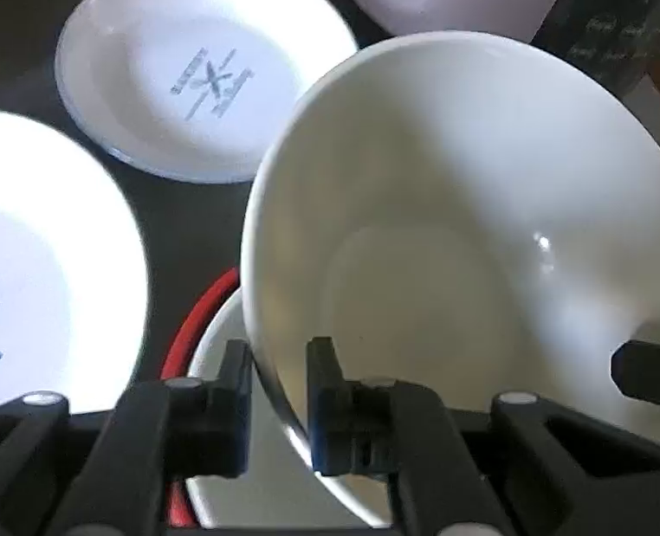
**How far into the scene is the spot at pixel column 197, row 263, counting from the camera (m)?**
0.335 m

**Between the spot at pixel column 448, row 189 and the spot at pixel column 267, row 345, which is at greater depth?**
The spot at pixel column 448, row 189

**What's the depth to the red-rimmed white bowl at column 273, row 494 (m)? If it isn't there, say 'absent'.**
0.283 m

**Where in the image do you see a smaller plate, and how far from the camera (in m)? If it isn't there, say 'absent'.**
column 203, row 65, 0.384 m

